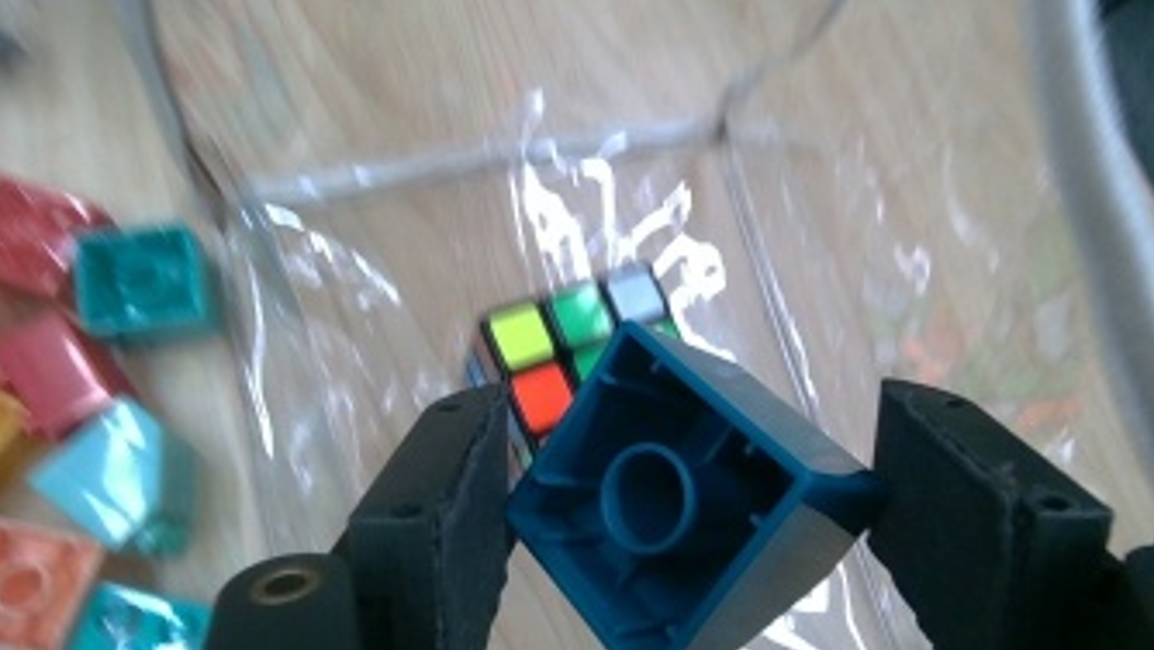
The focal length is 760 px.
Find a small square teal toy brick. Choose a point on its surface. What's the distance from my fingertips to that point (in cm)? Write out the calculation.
Where the fingertips would meet: pixel (690, 428), depth ≈ 11.2 cm
Small square teal toy brick: pixel (115, 478), depth ≈ 19.9 cm
Ahead = object depth - fingertip depth = 19.9 - 11.2 = 8.7 cm
Right of the fingertips ≈ -14.6 cm
Down from the fingertips ≈ 1.9 cm
Distance = √(ahead² + right² + down²) = √(8.7² + (-14.6)² + 1.9²) = 17.1 cm
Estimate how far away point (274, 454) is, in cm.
24.0
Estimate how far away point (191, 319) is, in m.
0.226
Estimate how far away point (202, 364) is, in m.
0.242
